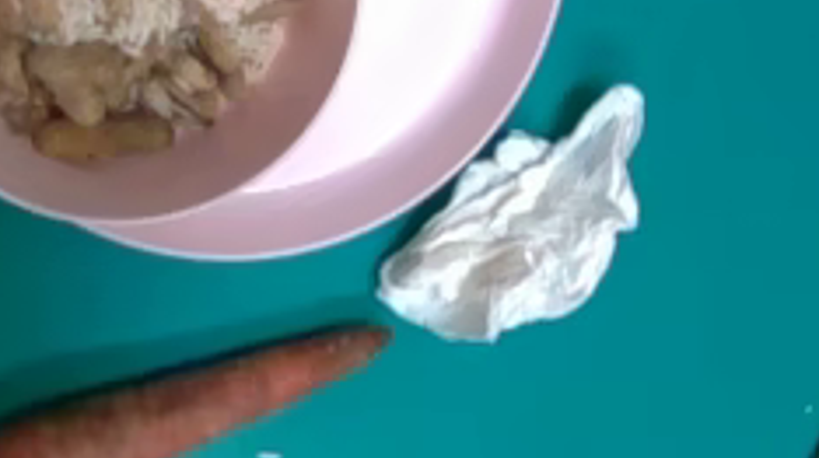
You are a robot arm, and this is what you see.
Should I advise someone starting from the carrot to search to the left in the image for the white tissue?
No
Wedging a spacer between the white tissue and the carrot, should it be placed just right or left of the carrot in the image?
Right
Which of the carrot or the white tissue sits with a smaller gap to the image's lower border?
The carrot
